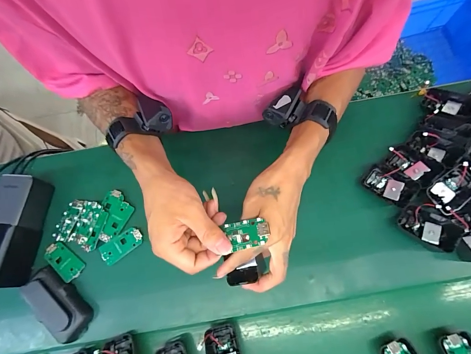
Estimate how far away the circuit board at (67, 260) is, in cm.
38.6
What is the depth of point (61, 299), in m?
0.35
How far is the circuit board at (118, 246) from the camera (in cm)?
39.1
